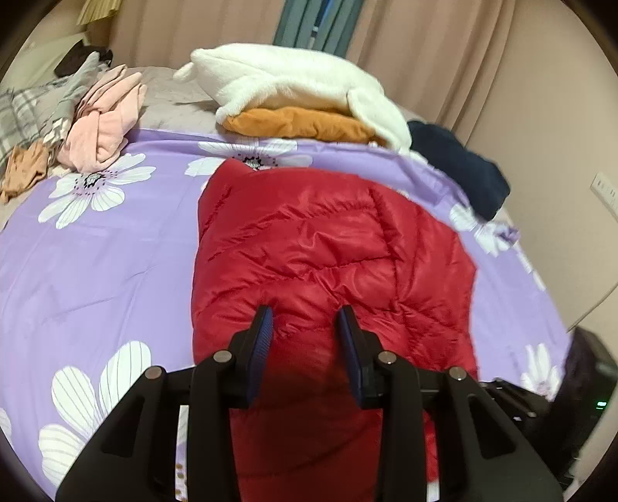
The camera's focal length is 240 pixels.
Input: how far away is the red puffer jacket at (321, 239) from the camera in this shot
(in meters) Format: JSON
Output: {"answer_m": 0.134}
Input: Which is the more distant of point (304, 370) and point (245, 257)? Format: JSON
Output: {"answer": "point (245, 257)"}
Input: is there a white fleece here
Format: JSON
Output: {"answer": true}
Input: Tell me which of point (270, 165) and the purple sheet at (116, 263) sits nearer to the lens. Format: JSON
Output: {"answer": "purple sheet at (116, 263)"}
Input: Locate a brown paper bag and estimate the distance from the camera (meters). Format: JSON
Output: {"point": null, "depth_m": null}
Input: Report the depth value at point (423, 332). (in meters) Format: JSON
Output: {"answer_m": 0.132}
